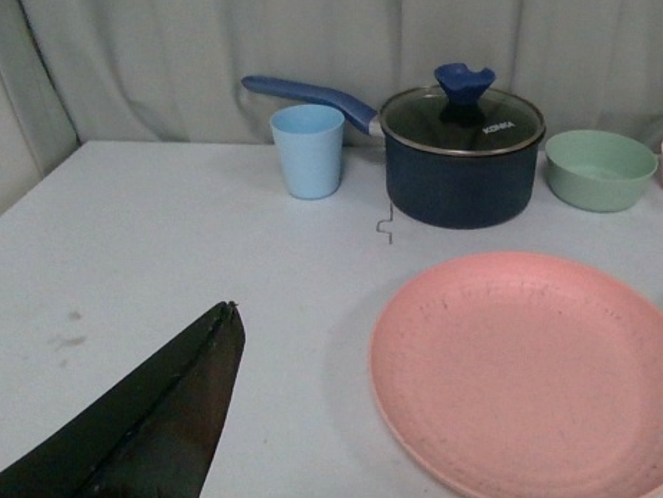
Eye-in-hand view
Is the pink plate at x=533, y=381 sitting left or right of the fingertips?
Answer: right
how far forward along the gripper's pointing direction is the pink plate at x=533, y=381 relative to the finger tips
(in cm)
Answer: 21.2
